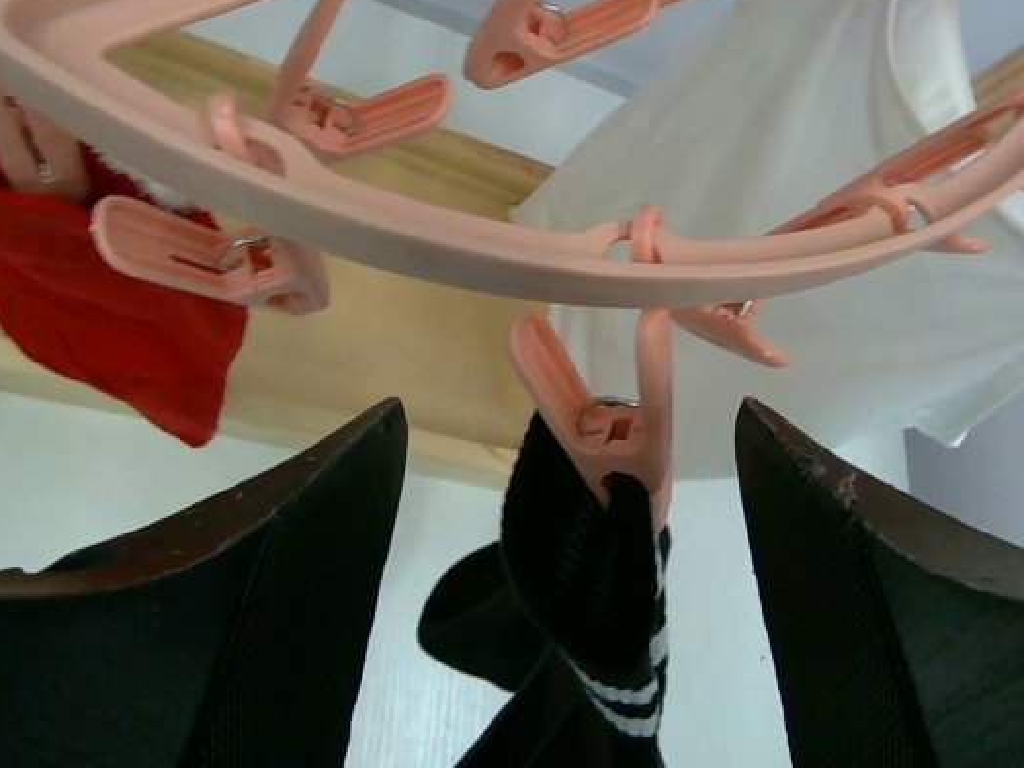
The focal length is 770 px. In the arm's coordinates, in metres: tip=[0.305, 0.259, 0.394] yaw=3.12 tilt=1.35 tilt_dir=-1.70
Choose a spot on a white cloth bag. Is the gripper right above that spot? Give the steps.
White cloth bag: at (831, 65)
Where the gripper would land: (301, 585)
Gap right in the picture ≈ 0.155 m
Gap up in the picture ≈ 0.200 m
Picture right, in the arm's axes = (cos(yaw), sin(yaw)) = (cos(3.12), sin(3.12)) = (-1.000, 0.022)
Picture up, in the arm's axes = (-sin(yaw), cos(yaw)) = (-0.022, -1.000)
Move = gap right * picture right + gap up * picture up = 0.155 * (-1.000, 0.022) + 0.200 * (-0.022, -1.000) = (-0.159, -0.197) m
New position = tip + move = (0.305, 0.259) + (-0.159, -0.197) = (0.146, 0.062) m
Distance to move = sqrt((-0.159)^2 + (-0.197)^2) = 0.253 m
Lined up (within 0.02 m)? 0.253 >= 0.02, so no
